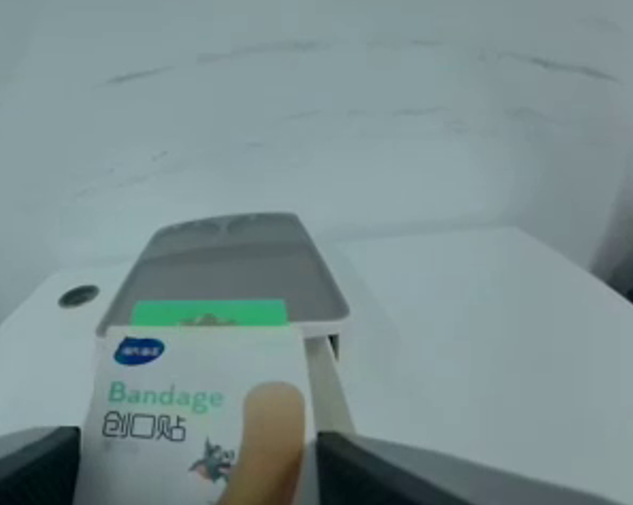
Find the difference in distance from the camera, the surface at column 156, row 299 versus the small white-and-green bandage package @ column 192, row 452. Roughly is fine.
Answer: 7 in
I want to know how far the surface at column 250, row 156 is from the camera. Roughly is fine.
Answer: 20 in
Find the depth of the surface at column 452, row 158. Roughly is fine.
Answer: 23 in
Could you figure out which of the surface at column 229, row 444 and the surface at column 442, row 388 is farther away?
Answer: The surface at column 442, row 388
In this picture, how far from the camera is the surface at column 135, row 446? Roughly is fine.
Answer: 3 in
Camera distance of the surface at column 239, row 425? Roughly is fine.
Answer: 3 in
